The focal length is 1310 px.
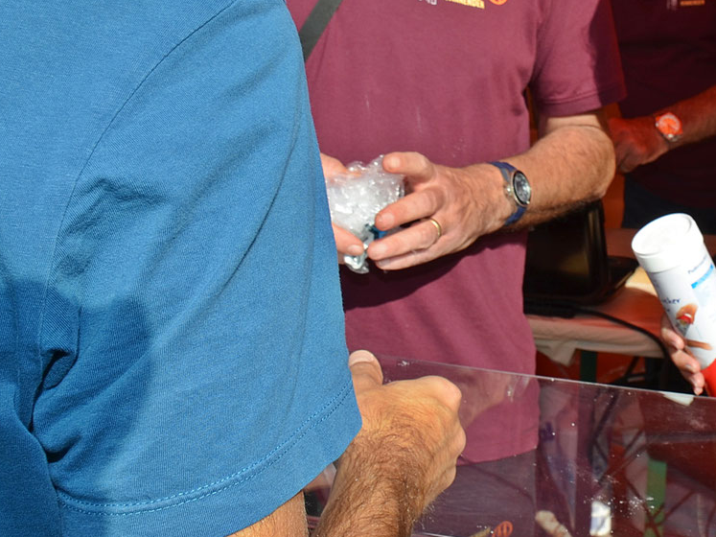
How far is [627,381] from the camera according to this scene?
169 inches

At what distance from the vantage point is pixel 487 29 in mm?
2162

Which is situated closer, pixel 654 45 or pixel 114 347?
pixel 114 347

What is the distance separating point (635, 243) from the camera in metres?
1.68

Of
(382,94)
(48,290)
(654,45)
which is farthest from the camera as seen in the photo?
(654,45)

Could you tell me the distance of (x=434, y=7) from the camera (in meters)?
2.15

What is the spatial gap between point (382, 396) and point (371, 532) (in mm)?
236

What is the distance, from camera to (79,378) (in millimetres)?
676

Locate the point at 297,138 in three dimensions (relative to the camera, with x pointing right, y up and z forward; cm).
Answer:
(-3, 7, 70)

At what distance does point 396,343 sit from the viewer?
2228 mm

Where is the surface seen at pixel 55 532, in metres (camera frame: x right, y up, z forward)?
(-0.16, -0.14, 0.75)

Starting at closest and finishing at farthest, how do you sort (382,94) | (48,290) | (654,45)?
(48,290) → (382,94) → (654,45)

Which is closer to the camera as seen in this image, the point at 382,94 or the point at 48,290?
the point at 48,290

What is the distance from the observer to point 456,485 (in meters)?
1.40

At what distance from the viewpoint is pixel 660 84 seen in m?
4.04

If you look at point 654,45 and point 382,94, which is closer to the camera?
point 382,94

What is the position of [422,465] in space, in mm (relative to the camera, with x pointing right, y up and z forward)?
(53, -154, 1057)

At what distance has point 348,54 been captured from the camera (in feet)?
7.09

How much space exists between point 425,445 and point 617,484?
385 mm

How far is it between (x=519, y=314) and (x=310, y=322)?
1.63 meters

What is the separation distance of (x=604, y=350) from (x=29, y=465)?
2.75m

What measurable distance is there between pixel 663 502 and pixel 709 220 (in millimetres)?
2816

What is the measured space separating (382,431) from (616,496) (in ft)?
1.34
